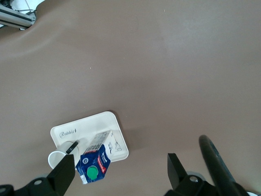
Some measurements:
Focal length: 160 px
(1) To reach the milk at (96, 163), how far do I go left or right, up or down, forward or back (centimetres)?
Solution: Roughly 9.2 cm left, 16.8 cm down and 28.9 cm forward.
